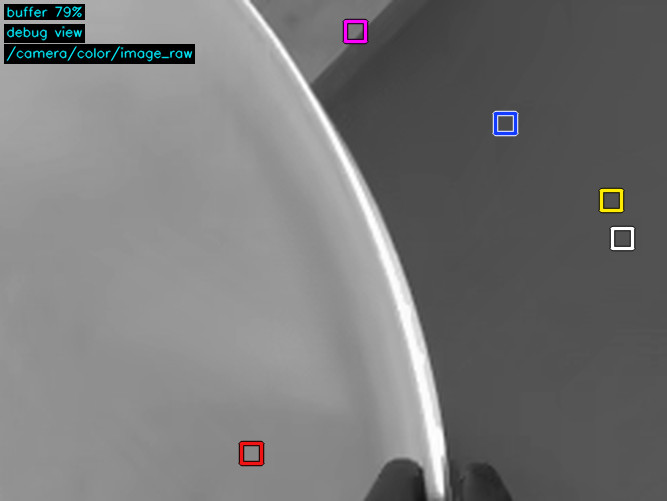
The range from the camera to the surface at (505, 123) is 30 inches.
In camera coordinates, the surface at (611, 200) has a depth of 28 inches.
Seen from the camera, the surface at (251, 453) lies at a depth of 5 inches.
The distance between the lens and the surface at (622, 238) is 28 inches.
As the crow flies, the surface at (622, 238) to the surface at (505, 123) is 6 inches.
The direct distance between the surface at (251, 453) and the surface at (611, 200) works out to 25 inches.
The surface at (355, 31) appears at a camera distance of 31 inches.
